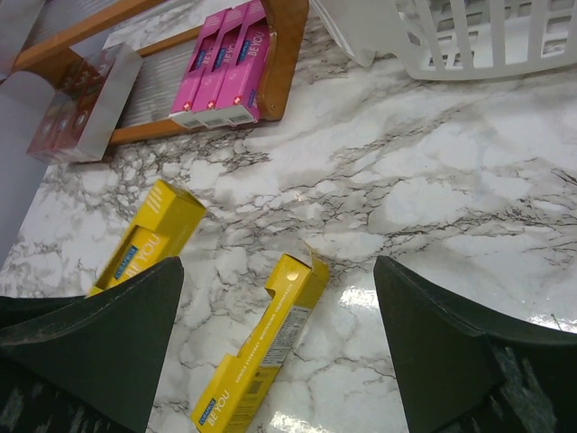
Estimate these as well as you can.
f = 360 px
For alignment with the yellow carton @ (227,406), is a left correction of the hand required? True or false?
true

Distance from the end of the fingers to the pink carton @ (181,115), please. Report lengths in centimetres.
About 32.3 cm from the pink carton @ (181,115).

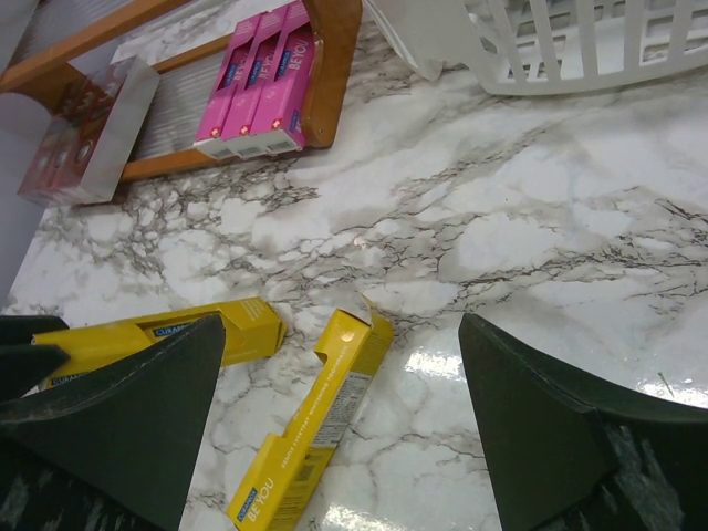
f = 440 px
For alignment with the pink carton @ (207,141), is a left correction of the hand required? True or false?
true

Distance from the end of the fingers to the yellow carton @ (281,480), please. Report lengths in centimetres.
About 17.5 cm from the yellow carton @ (281,480).

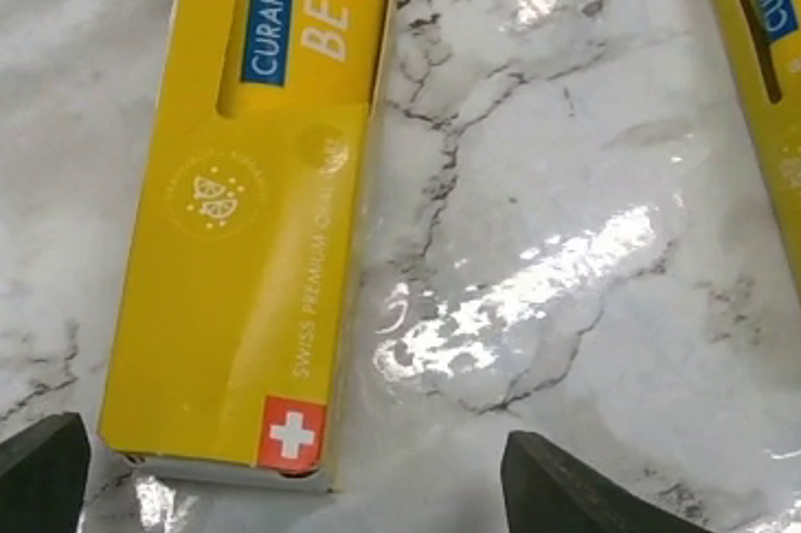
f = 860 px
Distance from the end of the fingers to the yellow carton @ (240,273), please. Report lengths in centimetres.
About 3.4 cm from the yellow carton @ (240,273).

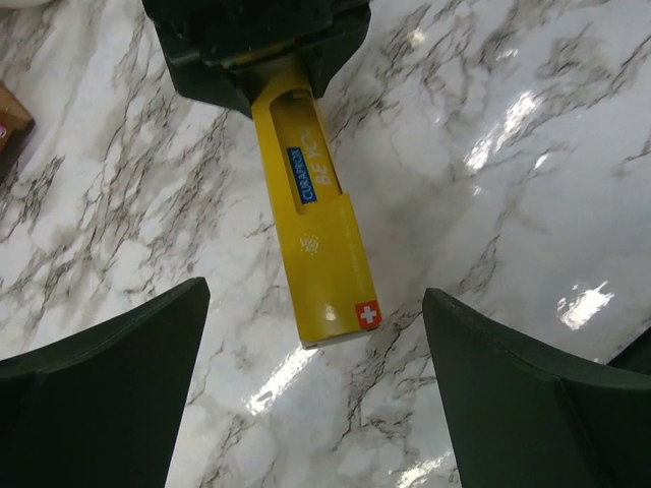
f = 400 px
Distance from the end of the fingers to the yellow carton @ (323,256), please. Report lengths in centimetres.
About 2.6 cm from the yellow carton @ (323,256).

